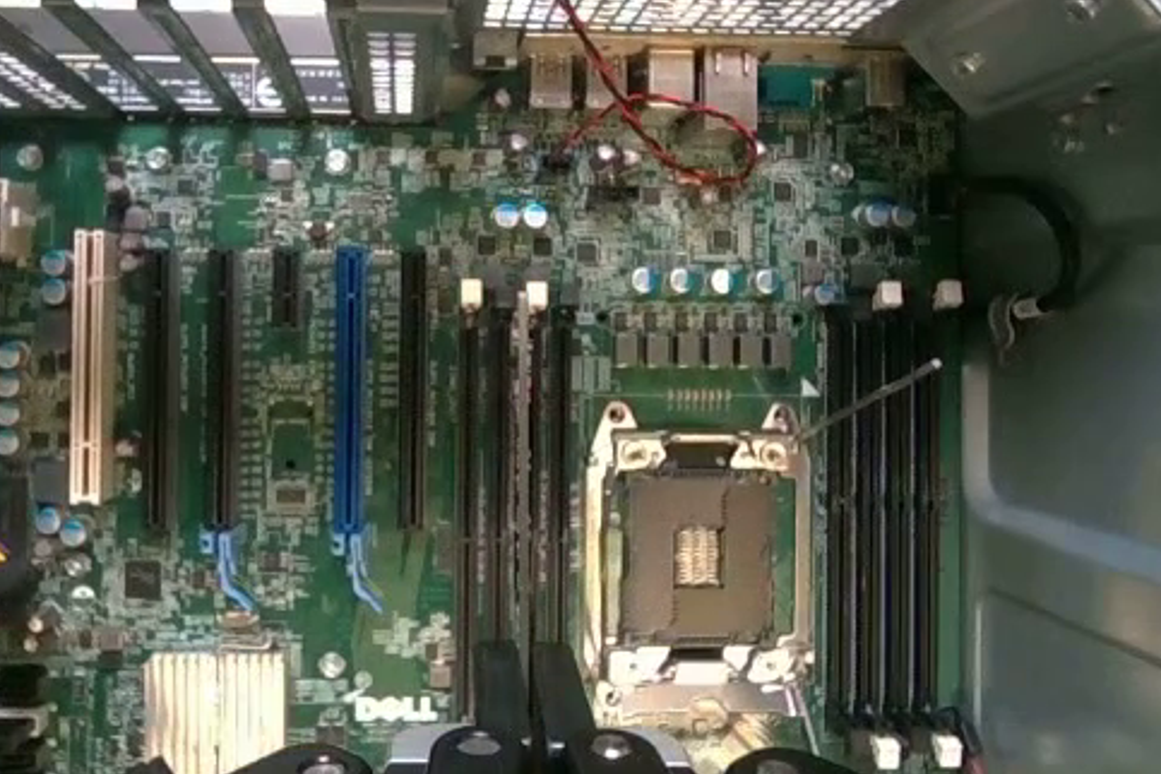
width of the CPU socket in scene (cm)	7.8
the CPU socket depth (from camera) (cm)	31.5
